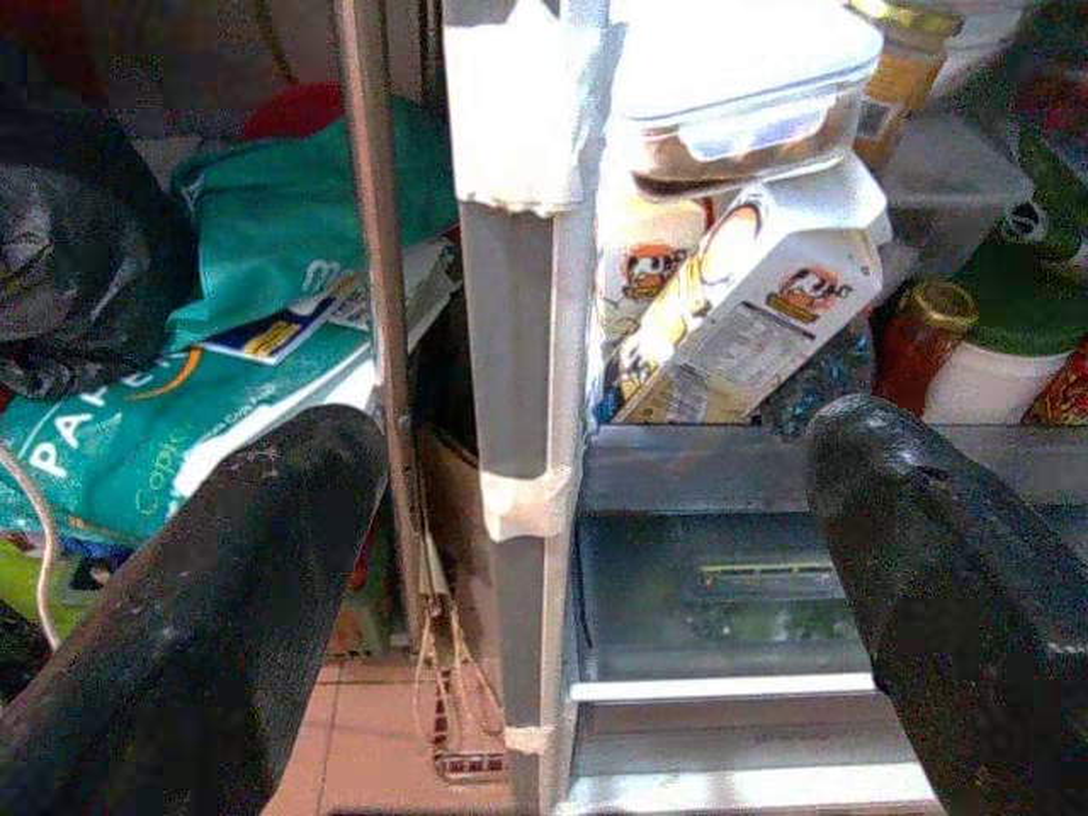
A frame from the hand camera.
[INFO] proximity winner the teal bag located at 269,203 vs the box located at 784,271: The box.
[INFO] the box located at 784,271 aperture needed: 9cm.
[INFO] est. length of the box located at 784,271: 19cm.
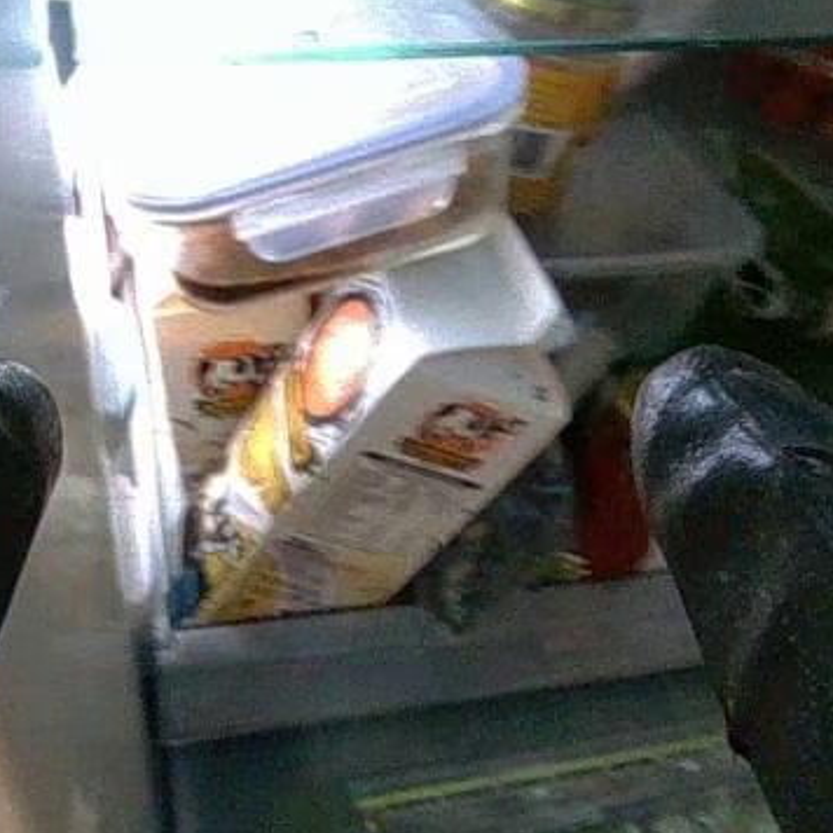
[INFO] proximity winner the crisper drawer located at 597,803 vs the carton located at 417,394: The carton.
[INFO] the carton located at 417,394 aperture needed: 9cm.
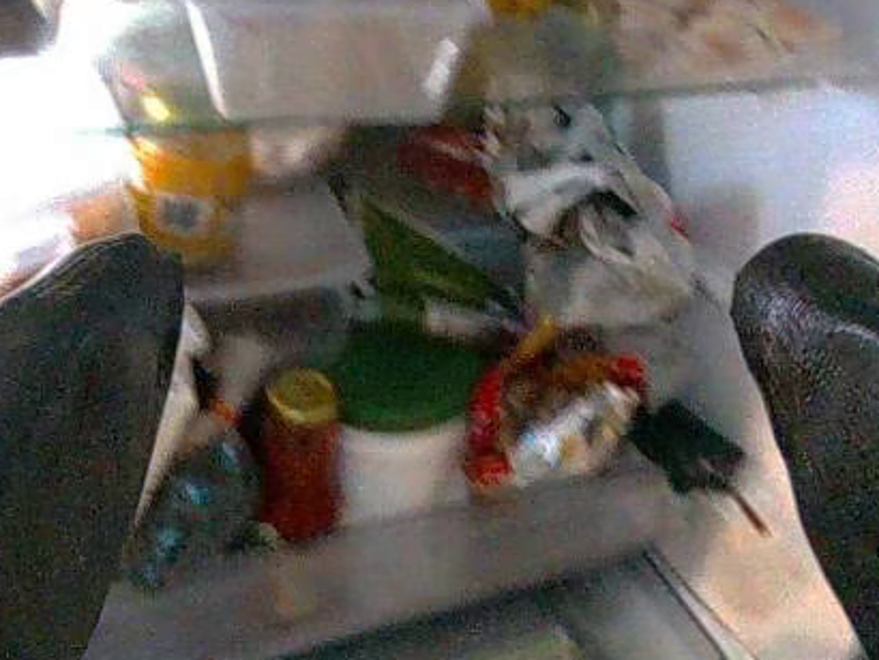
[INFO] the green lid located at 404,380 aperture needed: 8cm.
